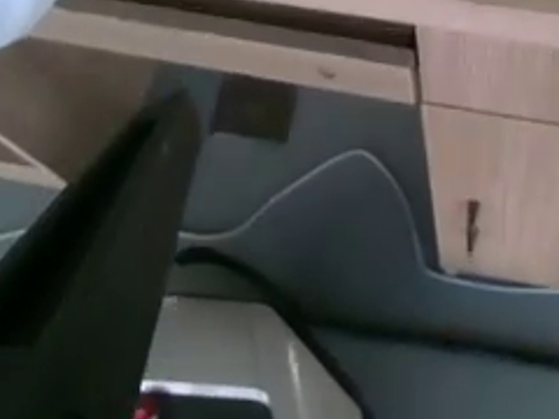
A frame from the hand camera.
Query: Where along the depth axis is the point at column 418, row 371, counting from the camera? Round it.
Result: 101 cm
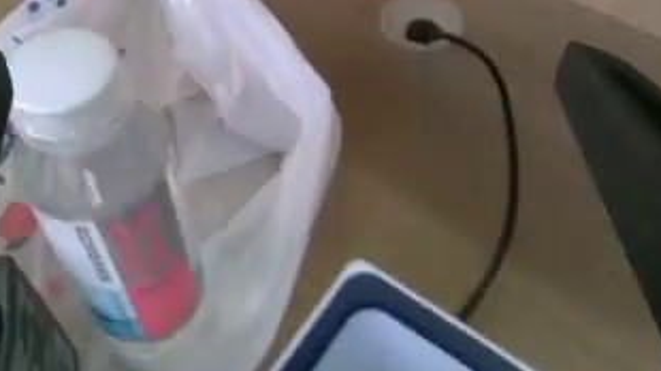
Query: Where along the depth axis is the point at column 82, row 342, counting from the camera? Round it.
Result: 36 cm
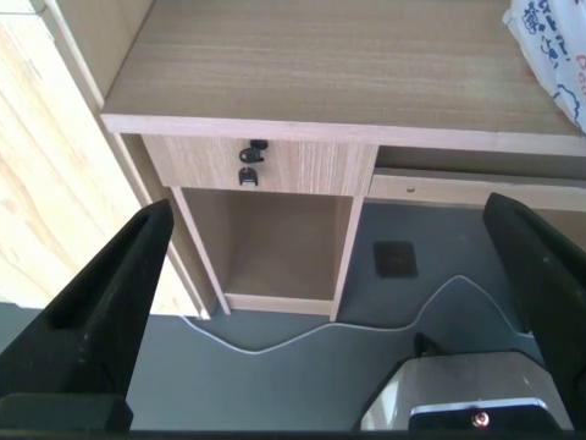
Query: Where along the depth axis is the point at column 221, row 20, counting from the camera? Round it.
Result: 53 cm
